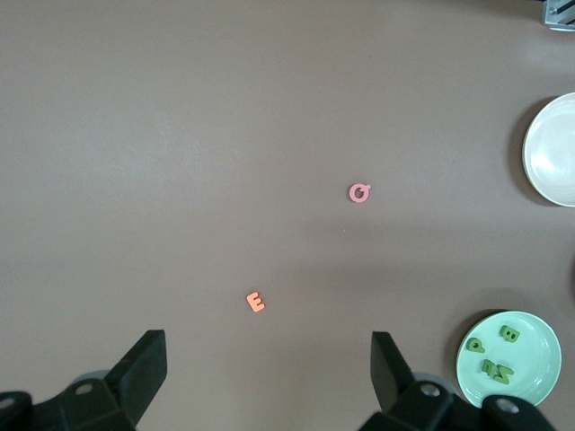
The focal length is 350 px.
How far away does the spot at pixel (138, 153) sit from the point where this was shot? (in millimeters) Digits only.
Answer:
579
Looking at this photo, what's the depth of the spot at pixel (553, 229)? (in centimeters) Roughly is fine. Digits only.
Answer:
64
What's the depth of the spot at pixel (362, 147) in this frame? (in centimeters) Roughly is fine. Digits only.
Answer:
60
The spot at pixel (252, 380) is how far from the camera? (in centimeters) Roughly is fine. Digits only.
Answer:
63
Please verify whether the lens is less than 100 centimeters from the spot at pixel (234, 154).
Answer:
Yep
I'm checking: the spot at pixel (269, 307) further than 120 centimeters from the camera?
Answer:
Nope
